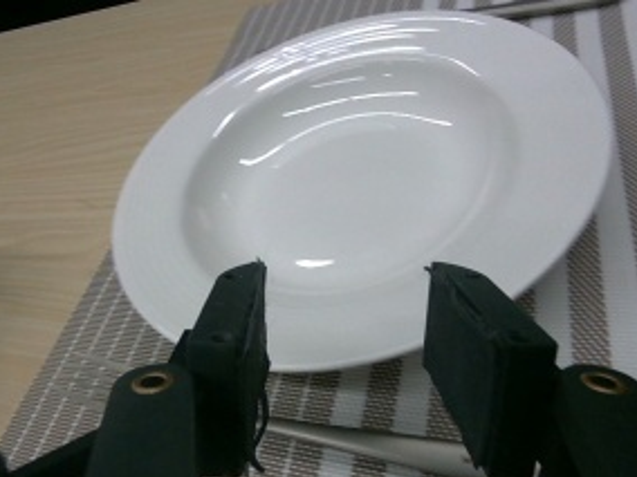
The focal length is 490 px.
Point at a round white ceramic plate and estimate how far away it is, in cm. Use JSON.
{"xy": [395, 148], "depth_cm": 24.5}
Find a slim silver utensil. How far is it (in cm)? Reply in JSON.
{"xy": [436, 455], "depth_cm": 15.7}
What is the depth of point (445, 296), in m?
0.09
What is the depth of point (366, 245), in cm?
21.5
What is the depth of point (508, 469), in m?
0.08
